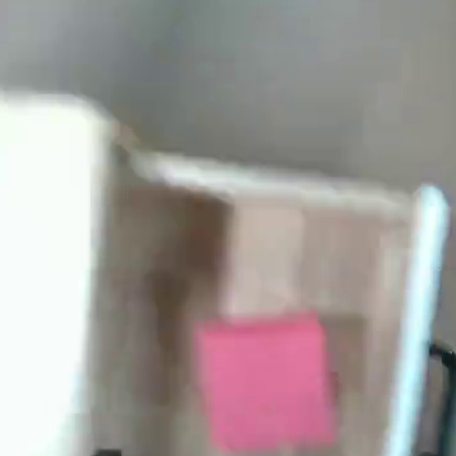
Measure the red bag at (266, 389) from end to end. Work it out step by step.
Physical size ≈ 7.0 cm
Opposite edges: (260, 318), (272, 449)
Size in pixels = √((272 − 260)² + (449 − 318)²) = 132 px
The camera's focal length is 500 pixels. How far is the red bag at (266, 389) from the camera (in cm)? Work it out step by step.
Depth = focal length × physical size / size in pixels = 500 × 7.0 / 132 = 26.5 cm
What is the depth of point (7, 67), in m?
0.41
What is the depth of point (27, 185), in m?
0.22
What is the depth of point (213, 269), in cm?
36.6
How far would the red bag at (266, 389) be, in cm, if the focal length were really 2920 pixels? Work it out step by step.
Depth = focal length × physical size / size in pixels = 2920 × 7.0 / 132 = 154.8 cm
